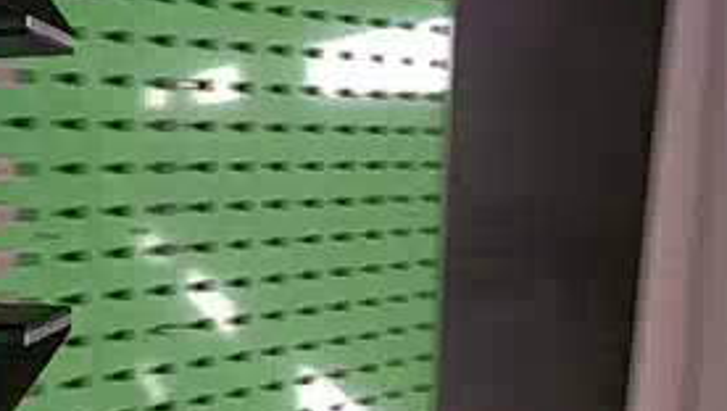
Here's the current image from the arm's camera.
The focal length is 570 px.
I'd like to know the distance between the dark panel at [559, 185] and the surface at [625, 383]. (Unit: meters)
They're about 0.51 meters apart.
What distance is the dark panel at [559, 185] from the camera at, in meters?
Maybe 1.10 meters.
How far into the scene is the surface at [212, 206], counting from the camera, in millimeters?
Maybe 694 millimeters.
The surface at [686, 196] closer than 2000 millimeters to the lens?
yes
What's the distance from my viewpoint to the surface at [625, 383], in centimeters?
It's 130 centimeters away.
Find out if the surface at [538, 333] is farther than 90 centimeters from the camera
yes
